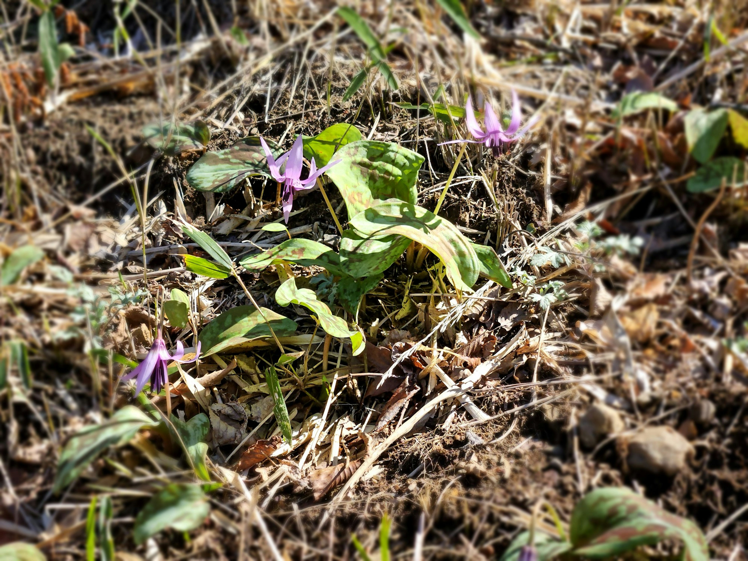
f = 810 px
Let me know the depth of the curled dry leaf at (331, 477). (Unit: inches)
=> I'd estimate 20.2 inches.
